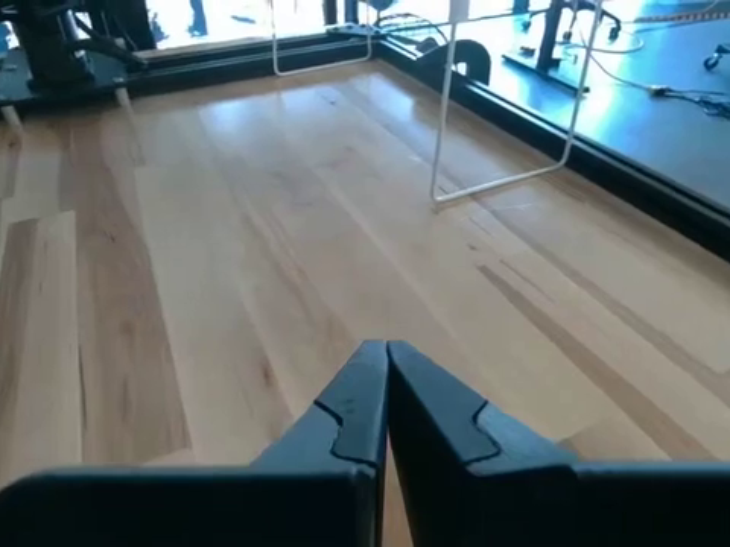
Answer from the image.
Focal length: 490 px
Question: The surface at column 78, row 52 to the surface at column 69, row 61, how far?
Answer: A straight line from the surface at column 78, row 52 to the surface at column 69, row 61 would be 1.8 cm long.

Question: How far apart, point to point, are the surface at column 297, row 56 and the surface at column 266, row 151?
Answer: From the surface at column 297, row 56 to the surface at column 266, row 151 it is 22.4 cm.

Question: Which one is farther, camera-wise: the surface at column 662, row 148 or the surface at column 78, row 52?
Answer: Between the surface at column 662, row 148 and the surface at column 78, row 52, the one lying at greater depth is the surface at column 662, row 148.

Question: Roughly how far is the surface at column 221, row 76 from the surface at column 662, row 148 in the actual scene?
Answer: Straight-line distance, the surface at column 221, row 76 to the surface at column 662, row 148: 233.3 cm.

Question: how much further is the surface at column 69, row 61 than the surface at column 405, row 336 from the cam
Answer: The depth offset of the surface at column 69, row 61 relative to the surface at column 405, row 336 is 22.8 cm.

